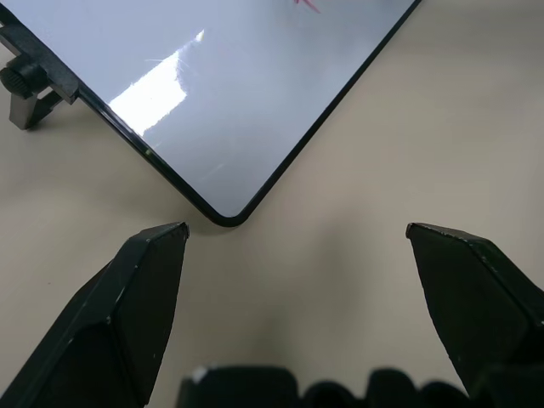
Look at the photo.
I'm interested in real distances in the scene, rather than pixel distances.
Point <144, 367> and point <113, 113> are 10 centimeters apart.
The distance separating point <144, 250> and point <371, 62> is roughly 20 centimeters.
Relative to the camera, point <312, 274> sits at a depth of 15 centimeters.
